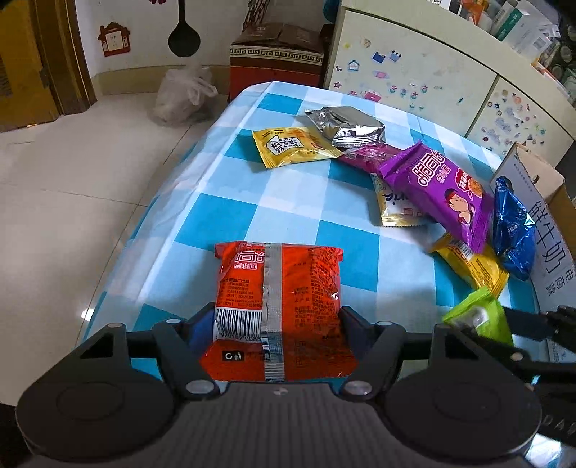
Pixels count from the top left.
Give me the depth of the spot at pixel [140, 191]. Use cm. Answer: Approximately 59.3 cm.
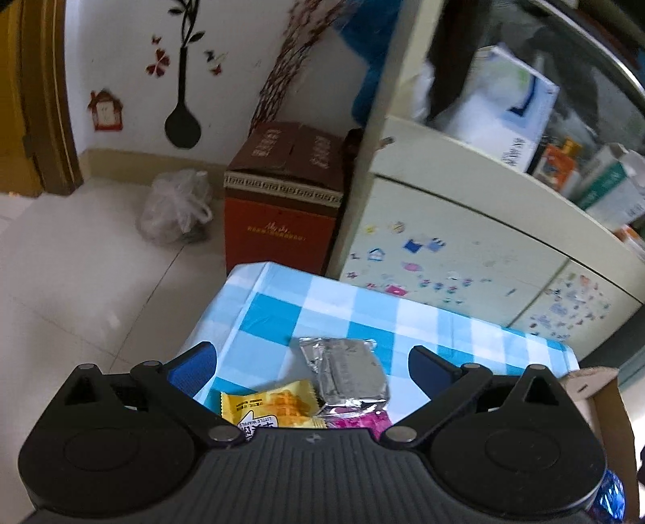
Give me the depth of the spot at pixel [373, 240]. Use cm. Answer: Approximately 31.8 cm.
